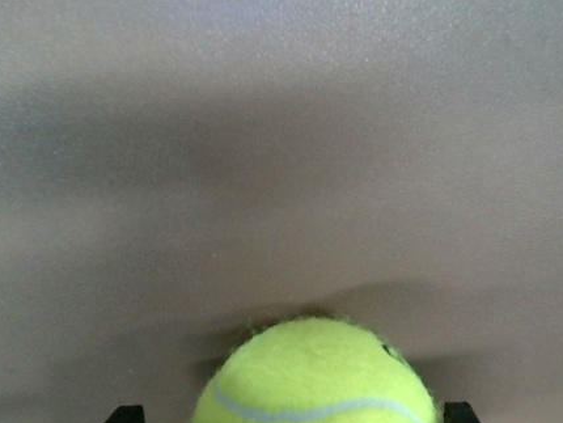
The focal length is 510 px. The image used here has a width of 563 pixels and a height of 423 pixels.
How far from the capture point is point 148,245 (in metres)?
0.15

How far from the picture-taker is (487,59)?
0.435ft

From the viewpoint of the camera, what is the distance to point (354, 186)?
145 millimetres

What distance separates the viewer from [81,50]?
13.8 cm

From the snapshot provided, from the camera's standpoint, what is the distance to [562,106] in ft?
0.44

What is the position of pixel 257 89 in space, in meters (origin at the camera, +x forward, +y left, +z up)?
(0.139, 0.006, 0.033)

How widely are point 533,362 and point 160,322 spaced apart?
0.12 meters

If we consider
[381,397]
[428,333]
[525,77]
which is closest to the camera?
[381,397]

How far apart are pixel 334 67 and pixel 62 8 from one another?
0.07 metres

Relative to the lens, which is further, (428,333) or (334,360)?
(428,333)

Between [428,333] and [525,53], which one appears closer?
[525,53]

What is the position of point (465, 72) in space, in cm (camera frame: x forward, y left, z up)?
(13.4, -5.0, 3.8)

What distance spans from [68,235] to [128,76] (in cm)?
5.0

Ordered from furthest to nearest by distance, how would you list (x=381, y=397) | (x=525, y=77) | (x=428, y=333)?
(x=428, y=333), (x=525, y=77), (x=381, y=397)

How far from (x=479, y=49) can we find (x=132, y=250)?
113mm

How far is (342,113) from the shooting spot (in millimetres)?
139

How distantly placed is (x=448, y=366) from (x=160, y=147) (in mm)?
113

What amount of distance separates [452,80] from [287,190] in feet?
0.18

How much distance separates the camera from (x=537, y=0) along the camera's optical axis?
12.8 centimetres

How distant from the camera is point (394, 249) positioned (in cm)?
15.0

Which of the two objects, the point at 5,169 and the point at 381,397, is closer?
the point at 381,397

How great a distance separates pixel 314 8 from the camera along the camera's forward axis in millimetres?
132

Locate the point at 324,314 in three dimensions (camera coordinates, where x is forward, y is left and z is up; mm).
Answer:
(157, -14, -32)
